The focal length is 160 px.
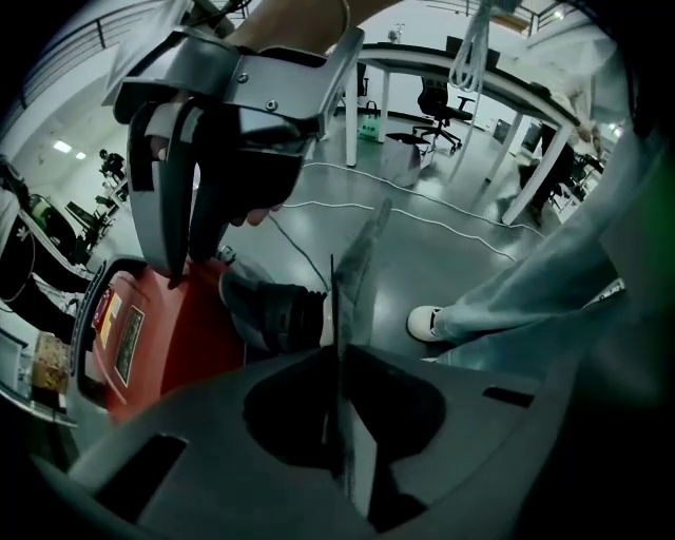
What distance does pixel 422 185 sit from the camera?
0.945m

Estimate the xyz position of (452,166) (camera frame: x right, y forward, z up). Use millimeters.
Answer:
(1089, 1163, 973)

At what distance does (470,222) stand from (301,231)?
968 mm

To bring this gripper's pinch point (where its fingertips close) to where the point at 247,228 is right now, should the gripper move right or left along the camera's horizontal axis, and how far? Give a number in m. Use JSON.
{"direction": "left", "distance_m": 0.492}

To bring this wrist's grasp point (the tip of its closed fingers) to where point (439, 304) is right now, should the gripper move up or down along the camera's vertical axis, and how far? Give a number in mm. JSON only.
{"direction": "down", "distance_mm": 83}

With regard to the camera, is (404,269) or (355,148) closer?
(404,269)

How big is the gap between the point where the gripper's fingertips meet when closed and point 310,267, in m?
0.544

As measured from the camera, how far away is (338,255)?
2.164 ft

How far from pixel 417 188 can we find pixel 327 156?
2.577 feet

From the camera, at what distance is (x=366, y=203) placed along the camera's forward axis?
2.740 ft

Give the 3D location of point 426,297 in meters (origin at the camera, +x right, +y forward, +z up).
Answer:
(0.337, 0.557, -0.113)

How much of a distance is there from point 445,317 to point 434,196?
825mm

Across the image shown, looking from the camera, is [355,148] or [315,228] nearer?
[315,228]

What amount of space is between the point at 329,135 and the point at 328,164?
871 mm

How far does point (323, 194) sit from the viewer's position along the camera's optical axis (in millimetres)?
889

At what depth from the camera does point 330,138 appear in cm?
147.0

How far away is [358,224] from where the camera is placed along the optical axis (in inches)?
29.65

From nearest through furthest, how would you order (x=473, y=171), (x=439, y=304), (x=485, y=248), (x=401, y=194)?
(x=439, y=304) < (x=485, y=248) < (x=401, y=194) < (x=473, y=171)

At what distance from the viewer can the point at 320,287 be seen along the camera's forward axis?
59.0 cm

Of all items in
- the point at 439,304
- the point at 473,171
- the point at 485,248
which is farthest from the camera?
the point at 473,171

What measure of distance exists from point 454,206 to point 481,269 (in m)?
0.460

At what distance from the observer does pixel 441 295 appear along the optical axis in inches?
21.92

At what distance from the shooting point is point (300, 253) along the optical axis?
2.215 ft

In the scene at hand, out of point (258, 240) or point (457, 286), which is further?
point (258, 240)

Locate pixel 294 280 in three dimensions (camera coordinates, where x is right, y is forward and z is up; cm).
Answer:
(-17.0, 61.2, -4.5)

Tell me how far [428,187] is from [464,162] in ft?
3.195

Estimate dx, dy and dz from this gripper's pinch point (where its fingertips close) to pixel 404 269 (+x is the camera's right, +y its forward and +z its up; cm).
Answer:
(26.3, 51.2, 4.9)
